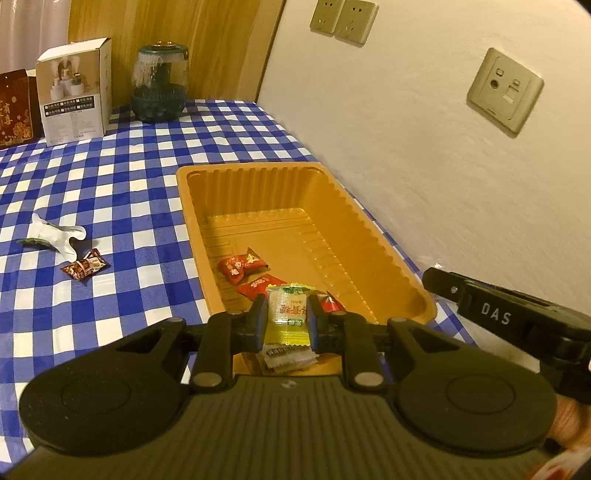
> Can you estimate how far the pale wrapped snack located at 290,360 is from the blue checked tablecloth located at 110,185? No need to be exact.
35 cm
> does the blue checked tablecloth located at 110,185 sit further than 23 cm away from the lens
Reply YES or NO.
YES
> What depth does the camera see the yellow-green snack packet located at 288,318 at? No need to be exact.
14 cm
> From where this photo was taken, how far away is the crumpled white wrapper located at 54,232? No need to be exact.
24 cm
> What depth does the camera see the small brown sweet located at 85,265 at? No need to be exact.
24 cm
